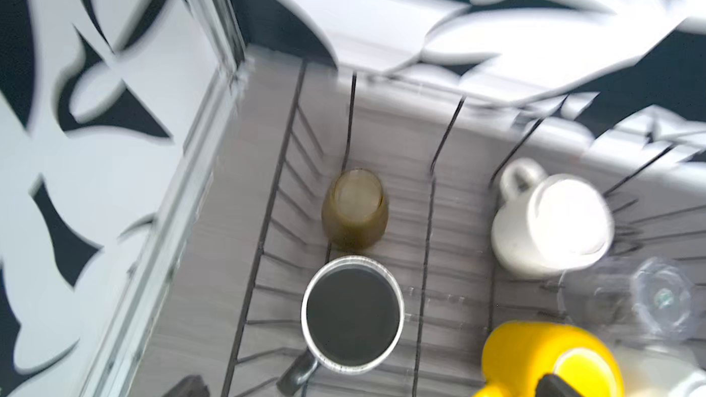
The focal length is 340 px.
1. Measured against the black mug at (353,308), does the yellow mug at (528,350) sit left or right in the frame?
right
2. Does the gripper undershoot the yellow mug at (528,350) with its fingertips when it advances 29 cm in its pointing direction?
no
